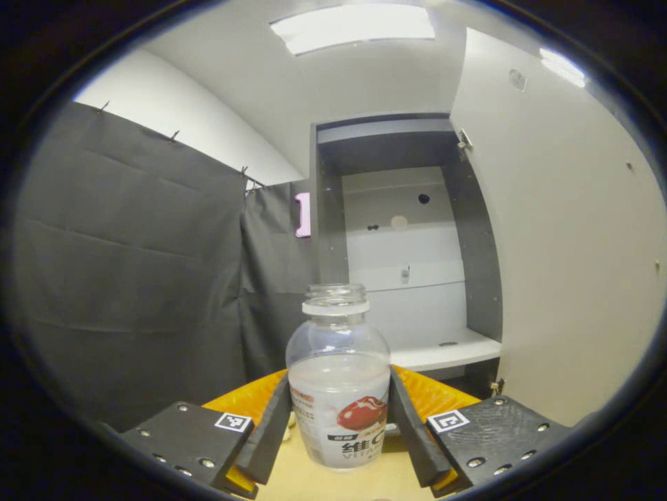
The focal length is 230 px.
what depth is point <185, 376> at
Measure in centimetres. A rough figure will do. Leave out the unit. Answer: 60
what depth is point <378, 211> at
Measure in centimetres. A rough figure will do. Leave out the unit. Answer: 56
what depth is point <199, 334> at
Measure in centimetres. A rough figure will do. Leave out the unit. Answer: 73
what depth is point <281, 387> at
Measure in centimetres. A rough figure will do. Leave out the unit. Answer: 11
